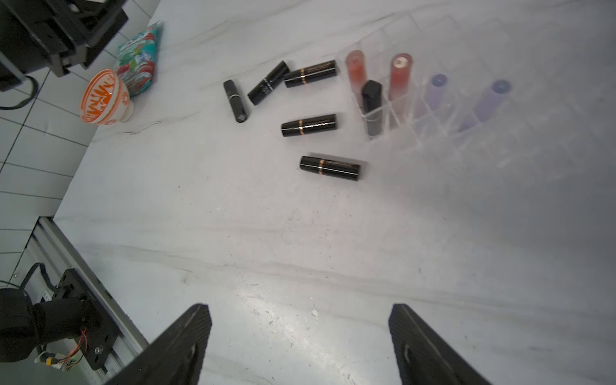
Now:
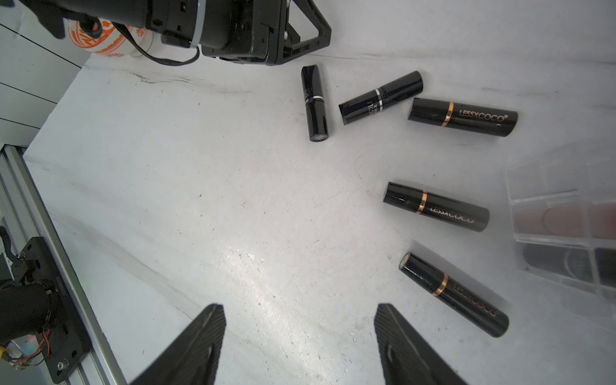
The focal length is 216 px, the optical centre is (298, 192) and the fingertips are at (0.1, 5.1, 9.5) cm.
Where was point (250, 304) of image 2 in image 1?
[223, 239]
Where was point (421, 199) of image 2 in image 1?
[299, 123]
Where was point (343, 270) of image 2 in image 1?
[273, 189]
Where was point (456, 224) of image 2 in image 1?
[324, 130]
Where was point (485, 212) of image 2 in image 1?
[334, 115]
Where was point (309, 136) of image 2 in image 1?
[235, 119]
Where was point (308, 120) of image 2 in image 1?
[232, 110]
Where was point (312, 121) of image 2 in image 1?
[234, 109]
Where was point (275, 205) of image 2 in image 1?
[226, 170]
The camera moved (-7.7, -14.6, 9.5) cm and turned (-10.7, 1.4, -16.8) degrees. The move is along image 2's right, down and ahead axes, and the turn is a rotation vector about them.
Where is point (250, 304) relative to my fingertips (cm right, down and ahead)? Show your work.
Same point in image 1: (223, 239)
Lens distortion: small
With the camera's turn undone = (223, 239) rotated by (10.7, -1.4, 16.8) degrees = (214, 175)
Parallax in y = 175 - 304 = -129 px
Pixels from centre = 175 - 192 = -17 px
Depth = (focal length × move down - pixels from centre × move ahead) / parallax = (216 × (-14.6) - (-17) × 9.5) / (-129) = (-3153.6 - (-161.5)) / (-129) = -2992.1 / (-129) = 23.2 cm
Right of the camera ≈ -5.2 cm
Down from the camera ≈ 11.2 cm
Offset = (right, down, depth) - fingertips = (-5.2, 11.2, 23.2) - (0.1, 5.1, 9.5) = (-5.3, 6.1, 13.7) cm
Between the fingers? no
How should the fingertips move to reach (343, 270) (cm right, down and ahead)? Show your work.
Same point in image 1: (273, 189)
Lens distortion: small
With the camera's turn undone = (273, 189) rotated by (10.7, -1.4, 16.8) degrees = (275, 140)
Parallax in y = 140 - 270 = -130 px
Pixels from centre = 140 - 192 = -52 px
Depth = (focal length × move down - pixels from centre × move ahead) / parallax = (216 × (-14.6) - (-52) × 9.5) / (-130) = (-3153.6 - (-494)) / (-130) = -2659.6 / (-130) = 20.5 cm
Right of the camera ≈ 4.2 cm
Down from the camera ≈ 6.9 cm
Offset = (right, down, depth) - fingertips = (4.2, 6.9, 20.5) - (0.1, 5.1, 9.5) = (4.1, 1.8, 11.0) cm
Between the fingers? no
